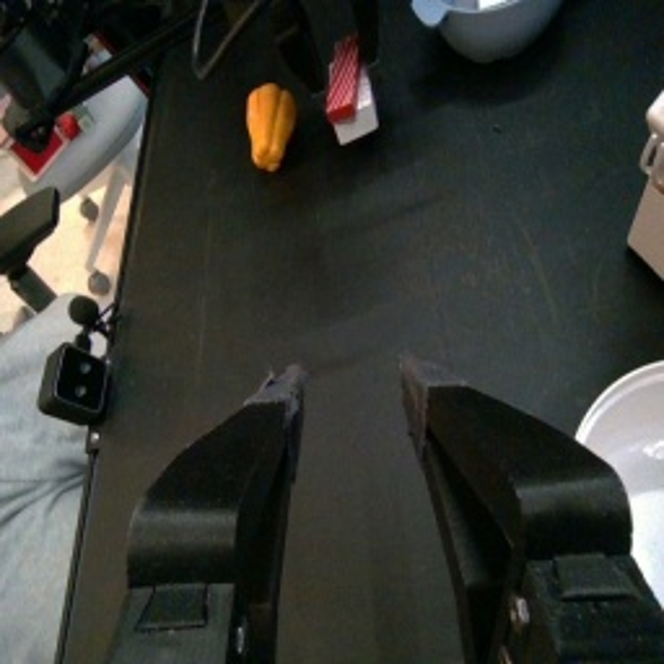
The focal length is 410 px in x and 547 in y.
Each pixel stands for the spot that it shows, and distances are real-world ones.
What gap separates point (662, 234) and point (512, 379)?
118mm

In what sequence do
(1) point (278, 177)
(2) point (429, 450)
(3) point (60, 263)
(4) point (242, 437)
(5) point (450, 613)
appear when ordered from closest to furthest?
(4) point (242, 437)
(2) point (429, 450)
(5) point (450, 613)
(1) point (278, 177)
(3) point (60, 263)

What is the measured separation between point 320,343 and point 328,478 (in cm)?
9.2

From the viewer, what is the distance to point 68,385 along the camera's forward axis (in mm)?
384

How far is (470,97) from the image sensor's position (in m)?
0.412

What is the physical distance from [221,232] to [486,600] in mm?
430

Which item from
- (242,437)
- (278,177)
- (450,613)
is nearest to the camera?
(242,437)

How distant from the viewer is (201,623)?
2.63 inches

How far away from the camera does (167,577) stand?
0.070 m

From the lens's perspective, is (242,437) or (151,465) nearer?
(242,437)

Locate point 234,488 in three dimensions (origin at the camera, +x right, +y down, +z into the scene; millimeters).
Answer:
(-19, 22, 78)

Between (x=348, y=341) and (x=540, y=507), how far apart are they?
0.282 meters

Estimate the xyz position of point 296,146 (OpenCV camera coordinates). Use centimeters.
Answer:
(-4.1, -16.7, 48.4)

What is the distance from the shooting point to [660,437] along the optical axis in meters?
0.224

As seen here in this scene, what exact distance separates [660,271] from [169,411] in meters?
0.409

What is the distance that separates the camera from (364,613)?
0.264m

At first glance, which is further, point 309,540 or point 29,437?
point 29,437

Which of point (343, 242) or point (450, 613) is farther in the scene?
point (343, 242)

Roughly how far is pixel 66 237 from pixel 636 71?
7.309ft

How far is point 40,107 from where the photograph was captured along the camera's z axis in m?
0.688

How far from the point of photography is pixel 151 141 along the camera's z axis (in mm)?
625

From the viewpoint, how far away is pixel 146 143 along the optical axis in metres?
0.626

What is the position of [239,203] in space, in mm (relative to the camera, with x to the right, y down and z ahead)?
(-108, -115, 481)
